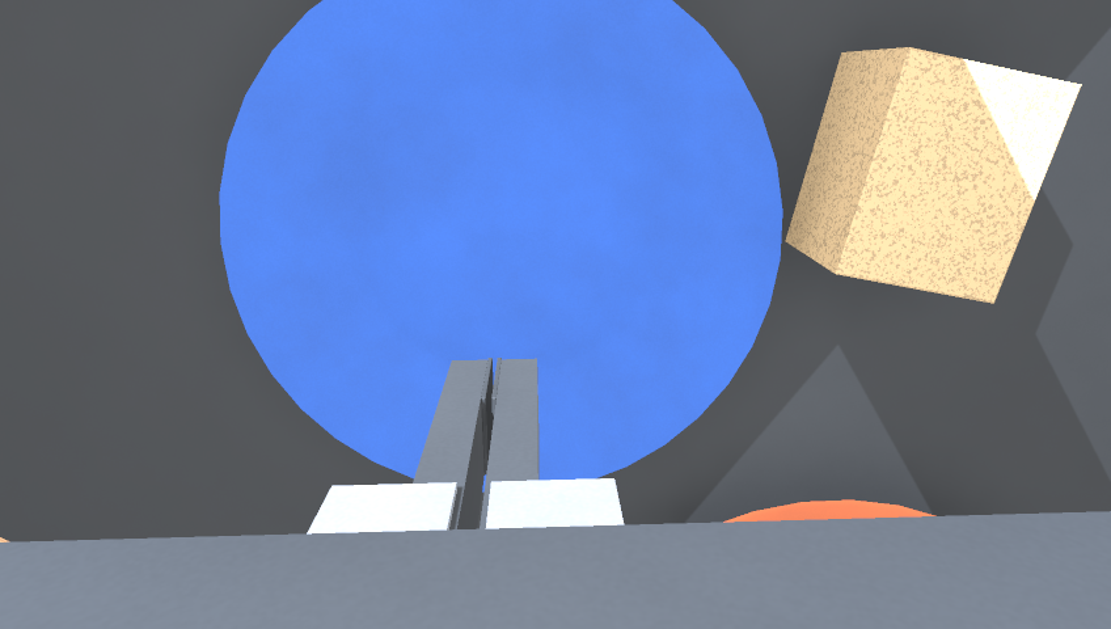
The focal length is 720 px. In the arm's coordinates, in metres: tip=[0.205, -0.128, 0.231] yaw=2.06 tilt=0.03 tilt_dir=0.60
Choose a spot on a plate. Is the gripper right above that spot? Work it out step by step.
Plate: at (502, 218)
Going straight down, the gripper lands at: (512, 251)
Gap right in the image ≈ -0.003 m
Gap up in the image ≈ 0.014 m
Image right, in the arm's axes = (cos(yaw), sin(yaw)) = (cos(2.06), sin(2.06)) = (-0.470, 0.883)
Image up, in the arm's axes = (-sin(yaw), cos(yaw)) = (-0.883, -0.470)
Move = gap right × image right + gap up × image up = -0.003 × (-0.470, 0.883) + 0.014 × (-0.883, -0.470) = (-0.011, -0.009) m
Target = tip + move = (0.205, -0.128) + (-0.011, -0.009) = (0.194, -0.137) m
Length of the move = √((-0.011)² + (-0.009)²) = 0.014 m
Lined up (within 0.02 m)? 0.014 < 0.02, so yes
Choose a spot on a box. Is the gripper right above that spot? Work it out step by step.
Box: at (928, 169)
Going straight down, the gripper lands at: (512, 251)
Gap right in the image ≈ 0.136 m
Gap up in the image ≈ 0.036 m
Image right, in the arm's axes = (cos(yaw), sin(yaw)) = (cos(2.06), sin(2.06)) = (-0.470, 0.883)
Image up, in the arm's axes = (-sin(yaw), cos(yaw)) = (-0.883, -0.470)
Move = gap right × image right + gap up × image up = 0.136 × (-0.470, 0.883) + 0.036 × (-0.883, -0.470) = (-0.096, 0.103) m
Target = tip + move = (0.205, -0.128) + (-0.096, 0.103) = (0.109, -0.025) m
Length of the move = √((-0.096)² + 0.103²) = 0.141 m
Lined up (within 0.02 m)? 0.141 ≥ 0.02, so no
